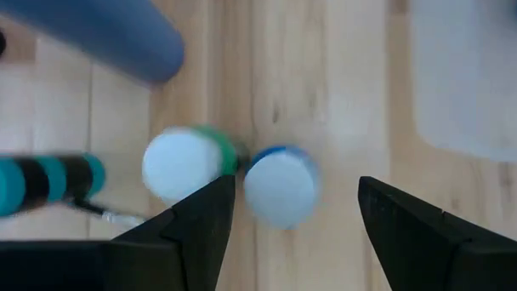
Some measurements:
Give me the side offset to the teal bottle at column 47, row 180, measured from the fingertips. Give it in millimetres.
133 millimetres to the left
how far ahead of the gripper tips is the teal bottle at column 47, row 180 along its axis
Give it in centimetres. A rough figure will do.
4 centimetres
